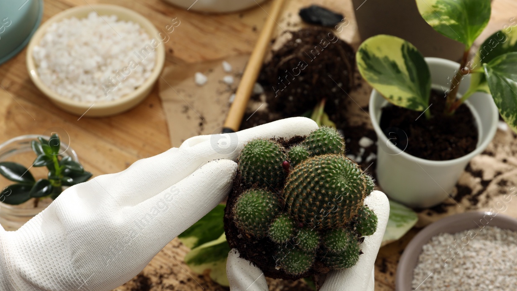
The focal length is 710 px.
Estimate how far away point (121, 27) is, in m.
0.635
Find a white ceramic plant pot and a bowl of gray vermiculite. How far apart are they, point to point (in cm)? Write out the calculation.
White ceramic plant pot: pixel (422, 171), depth ≈ 55.7 cm
Bowl of gray vermiculite: pixel (483, 289), depth ≈ 57.1 cm
Difference in the image plane ≈ 10.6 cm
Depth difference = 57.1 - 55.7 = 1.4 cm
Total distance = √(difference in the image plane² + depth difference²) = √(10.6² + 1.4²) = 10.7 cm
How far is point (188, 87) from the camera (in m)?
0.639
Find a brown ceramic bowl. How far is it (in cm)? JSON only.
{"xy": [473, 224], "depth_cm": 58.8}
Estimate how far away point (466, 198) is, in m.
0.616
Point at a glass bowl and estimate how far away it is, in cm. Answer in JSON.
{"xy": [0, 182], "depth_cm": 58.0}
